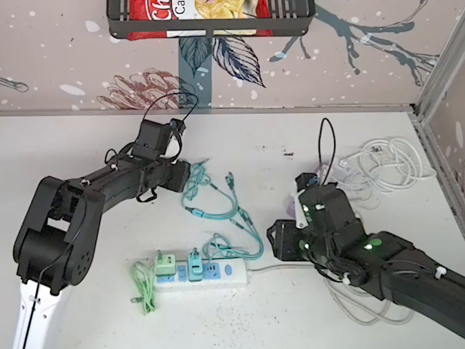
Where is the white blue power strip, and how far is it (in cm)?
(212, 271), 91.7 cm
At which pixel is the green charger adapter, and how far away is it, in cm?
(166, 264), 88.1 cm
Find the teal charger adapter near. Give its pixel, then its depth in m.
(195, 261), 0.881 m
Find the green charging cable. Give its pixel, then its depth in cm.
(145, 280), 90.6 cm
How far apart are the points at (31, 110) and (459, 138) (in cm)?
109.2
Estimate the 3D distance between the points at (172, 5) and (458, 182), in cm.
81.6
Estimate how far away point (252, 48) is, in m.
1.174
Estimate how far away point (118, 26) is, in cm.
94.9
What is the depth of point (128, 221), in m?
1.030
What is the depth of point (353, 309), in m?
0.891
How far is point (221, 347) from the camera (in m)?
0.851
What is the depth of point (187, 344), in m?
0.856
